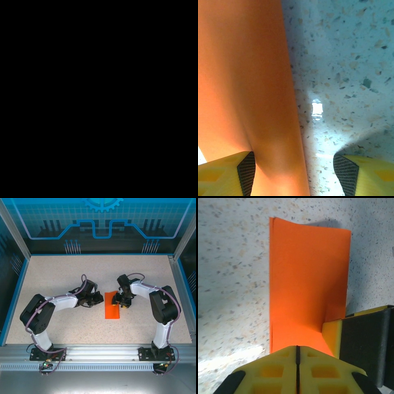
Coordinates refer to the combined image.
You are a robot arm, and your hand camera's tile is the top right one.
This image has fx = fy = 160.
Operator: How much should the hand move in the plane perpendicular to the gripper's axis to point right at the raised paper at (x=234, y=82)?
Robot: 0.03 meters to the left and 0.05 meters up, then it's aligned.
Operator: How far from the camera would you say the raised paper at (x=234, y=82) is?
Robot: About 0.08 meters from the camera.
